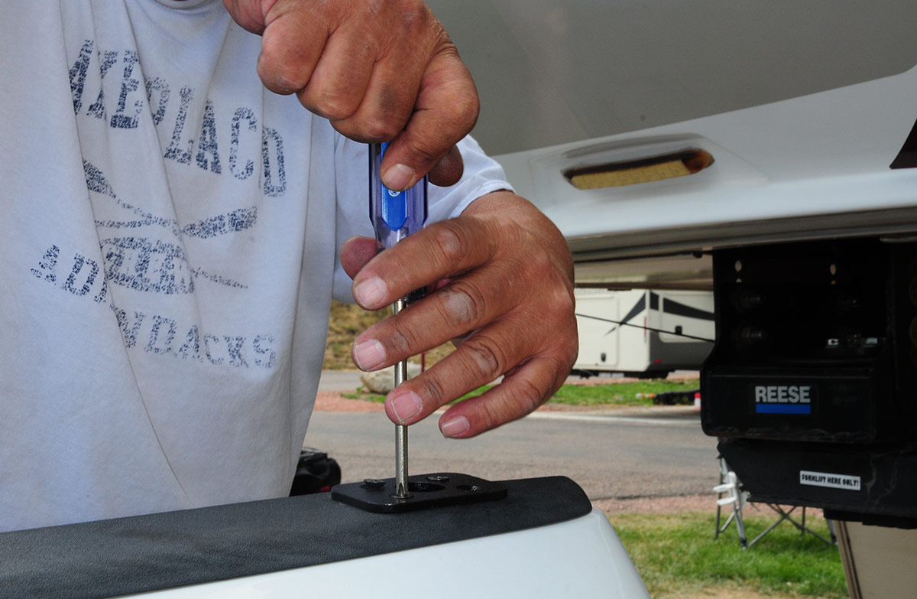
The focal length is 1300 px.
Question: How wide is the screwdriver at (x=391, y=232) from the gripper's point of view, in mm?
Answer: A gripper closing on the screwdriver at (x=391, y=232) needs an opening of about 32 millimetres.

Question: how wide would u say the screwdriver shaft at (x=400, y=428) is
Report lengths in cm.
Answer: The screwdriver shaft at (x=400, y=428) is approximately 0.7 centimetres in width.

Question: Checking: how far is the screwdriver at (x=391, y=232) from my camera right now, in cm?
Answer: The screwdriver at (x=391, y=232) has a depth from the camera of 90.7 centimetres.

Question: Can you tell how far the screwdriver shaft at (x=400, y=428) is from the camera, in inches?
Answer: The estimated depth of the screwdriver shaft at (x=400, y=428) from the camera is 34.7 inches.

